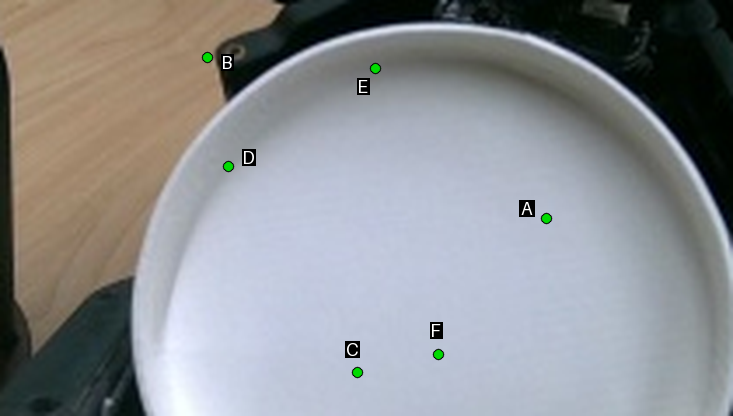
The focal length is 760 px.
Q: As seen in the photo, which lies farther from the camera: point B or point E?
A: point B
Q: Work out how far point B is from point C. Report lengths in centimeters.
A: around 43.1 cm
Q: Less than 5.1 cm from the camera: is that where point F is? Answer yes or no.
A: no
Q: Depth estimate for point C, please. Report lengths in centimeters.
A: around 7.5 cm
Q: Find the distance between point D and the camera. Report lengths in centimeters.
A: around 7.8 cm
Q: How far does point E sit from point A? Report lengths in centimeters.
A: around 2.3 cm
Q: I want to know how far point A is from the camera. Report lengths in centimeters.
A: around 7.8 cm
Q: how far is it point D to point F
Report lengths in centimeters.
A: around 2.9 cm
